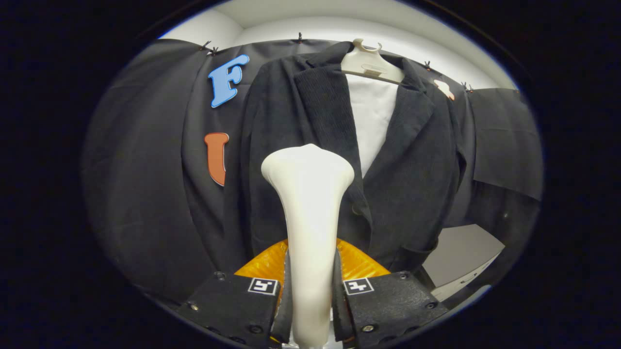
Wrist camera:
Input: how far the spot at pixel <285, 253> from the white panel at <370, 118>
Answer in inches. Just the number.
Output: 8.6
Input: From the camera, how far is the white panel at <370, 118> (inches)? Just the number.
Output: 8.0
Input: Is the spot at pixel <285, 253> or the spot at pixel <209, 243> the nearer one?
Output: spot at pixel <285, 253>
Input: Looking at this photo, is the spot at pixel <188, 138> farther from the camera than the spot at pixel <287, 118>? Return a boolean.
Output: True
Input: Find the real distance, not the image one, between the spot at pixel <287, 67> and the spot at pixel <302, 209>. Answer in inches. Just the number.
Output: 9.7
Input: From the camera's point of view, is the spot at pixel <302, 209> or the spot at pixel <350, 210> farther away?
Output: spot at pixel <350, 210>
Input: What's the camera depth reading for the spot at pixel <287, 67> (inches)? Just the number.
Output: 7.4
